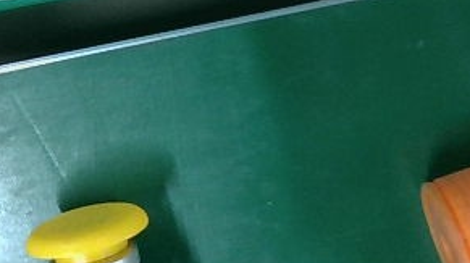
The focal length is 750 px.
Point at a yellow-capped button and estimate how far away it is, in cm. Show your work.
Position in the image: (84, 236)
Edge pixels: (28, 251), (147, 221)
Size in the image = √((147 - 28)² + (251 - 221)²) = 123 px
Physical size ≈ 3.8 cm
Depth = focal length × physical size / size in the image = 750 × 3.8 / 123 = 23.2 cm
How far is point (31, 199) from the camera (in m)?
0.25
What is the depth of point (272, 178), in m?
0.25
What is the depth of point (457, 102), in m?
0.24
